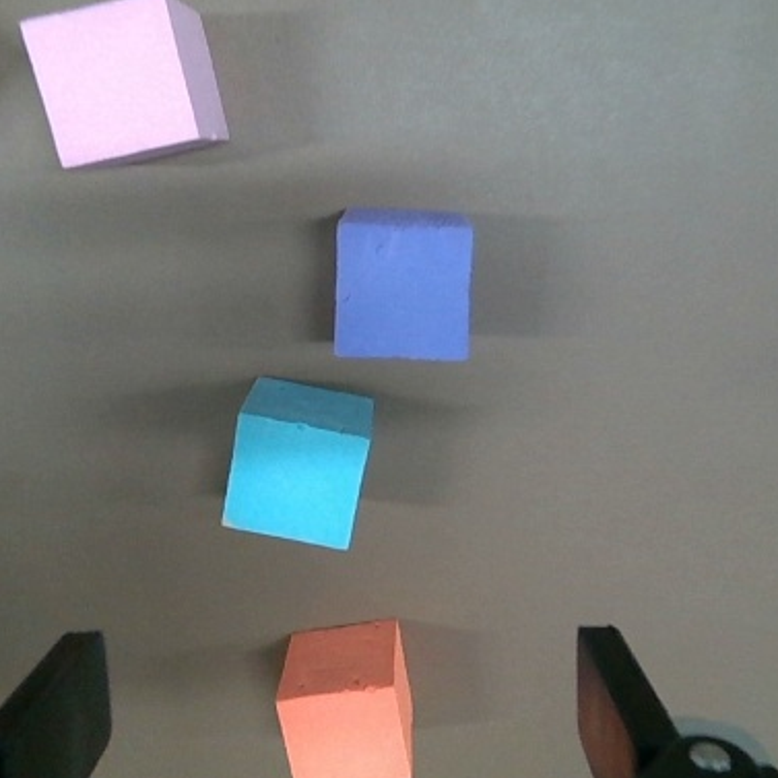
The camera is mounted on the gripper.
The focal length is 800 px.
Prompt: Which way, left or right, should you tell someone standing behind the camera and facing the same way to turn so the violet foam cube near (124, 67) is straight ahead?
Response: left

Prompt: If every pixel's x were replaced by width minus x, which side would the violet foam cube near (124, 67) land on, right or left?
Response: right

